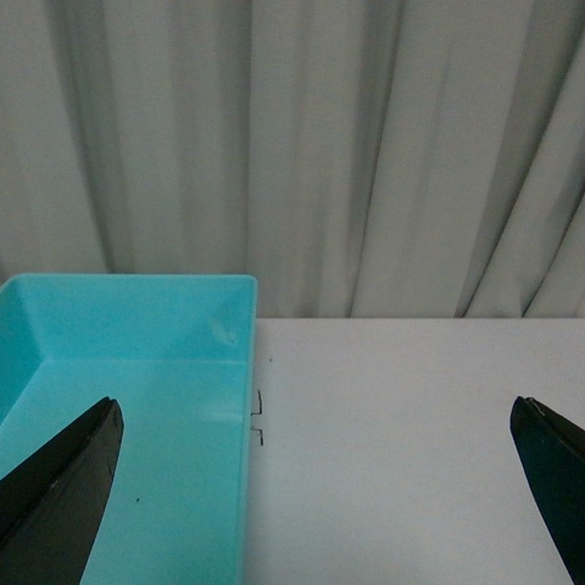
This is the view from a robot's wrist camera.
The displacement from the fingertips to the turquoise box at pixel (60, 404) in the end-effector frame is 20.4 centimetres left, 24.8 centimetres down and 27.3 centimetres forward.
